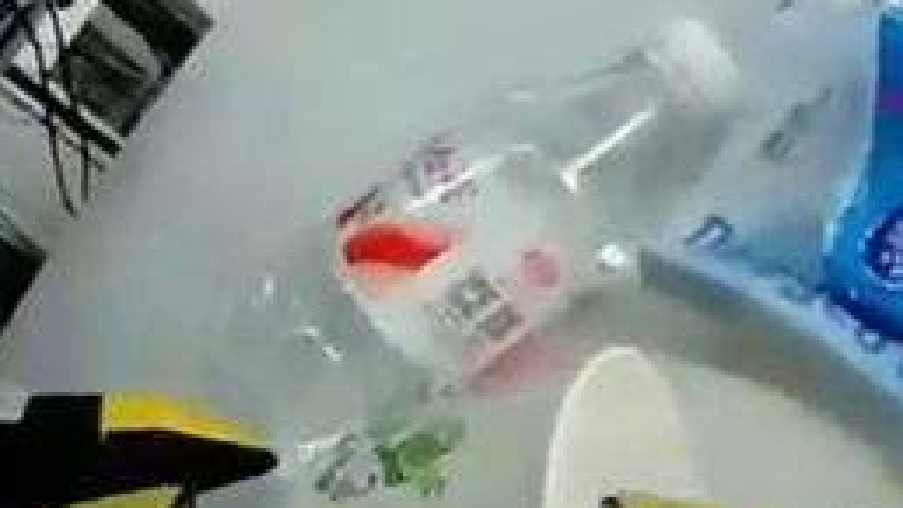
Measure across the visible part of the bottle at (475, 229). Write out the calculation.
Physical size ~ 5.7 cm
Edges: (420, 149), (544, 328)
Size in pixels = sqrt((544 - 420)**2 + (328 - 149)**2) = 218 px
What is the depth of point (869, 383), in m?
0.122
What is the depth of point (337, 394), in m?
0.198
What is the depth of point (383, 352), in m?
0.189
